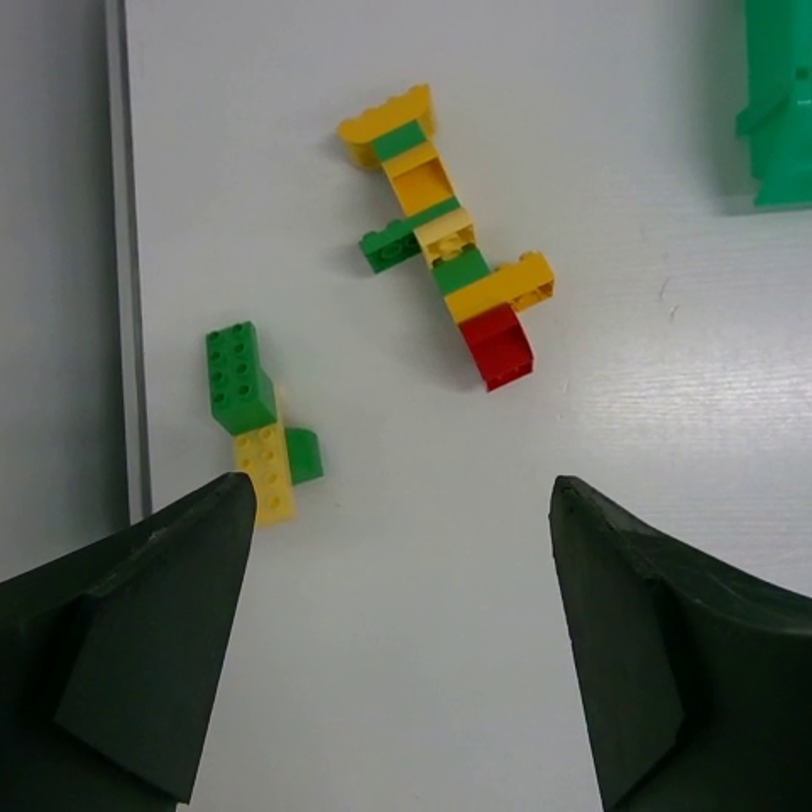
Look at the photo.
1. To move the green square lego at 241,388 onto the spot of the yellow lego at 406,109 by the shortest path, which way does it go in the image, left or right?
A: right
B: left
A
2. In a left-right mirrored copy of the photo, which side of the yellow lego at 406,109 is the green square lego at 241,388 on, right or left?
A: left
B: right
B
